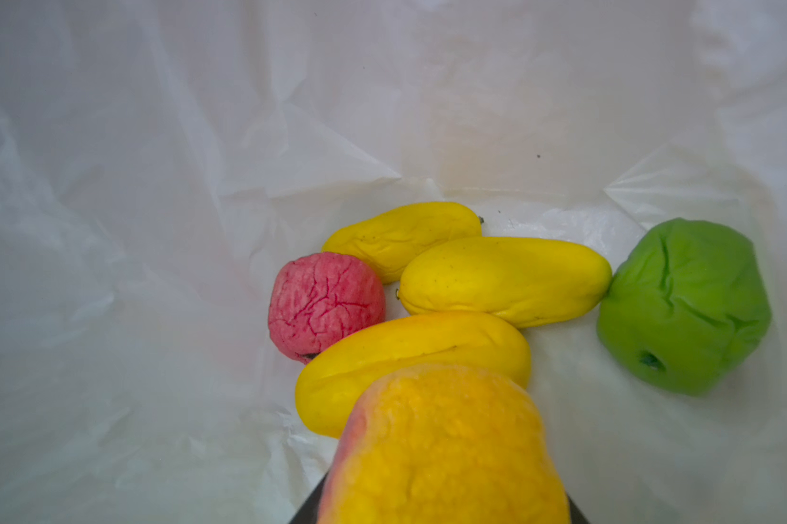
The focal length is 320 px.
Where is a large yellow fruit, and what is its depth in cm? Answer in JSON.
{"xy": [454, 337], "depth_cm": 16.3}
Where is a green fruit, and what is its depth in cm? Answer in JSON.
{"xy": [686, 310], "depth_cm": 13.8}
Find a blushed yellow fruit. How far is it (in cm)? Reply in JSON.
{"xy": [385, 240], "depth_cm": 22.2}
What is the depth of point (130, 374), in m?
0.245
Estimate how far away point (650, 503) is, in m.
0.146
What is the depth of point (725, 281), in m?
0.135
